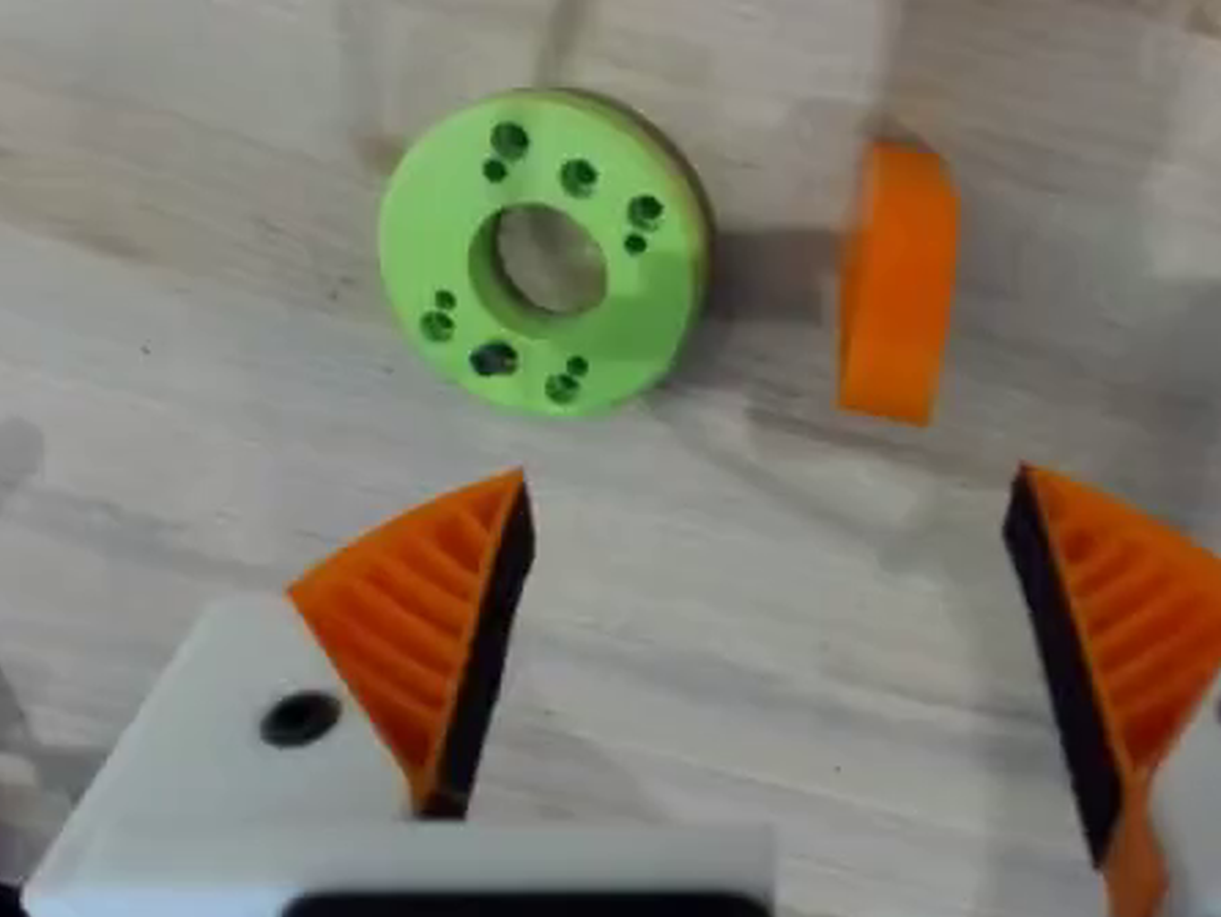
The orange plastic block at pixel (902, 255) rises nine centimetres from the table.
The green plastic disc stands two centimetres high.
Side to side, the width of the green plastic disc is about nine centimetres.
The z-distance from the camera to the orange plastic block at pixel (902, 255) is twenty-two centimetres.
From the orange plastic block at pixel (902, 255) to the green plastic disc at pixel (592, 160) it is nine centimetres.
